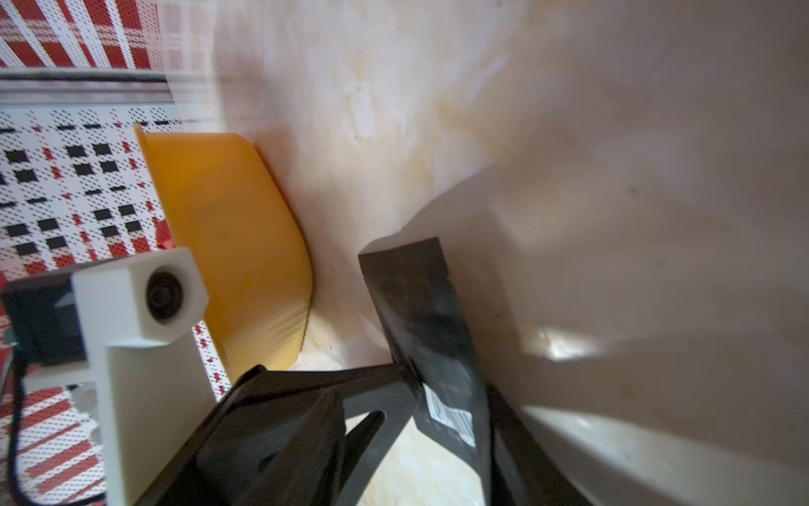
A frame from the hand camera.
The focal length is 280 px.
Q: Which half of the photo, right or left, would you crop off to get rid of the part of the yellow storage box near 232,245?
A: Left.
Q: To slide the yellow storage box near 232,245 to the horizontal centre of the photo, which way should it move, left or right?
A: Right.
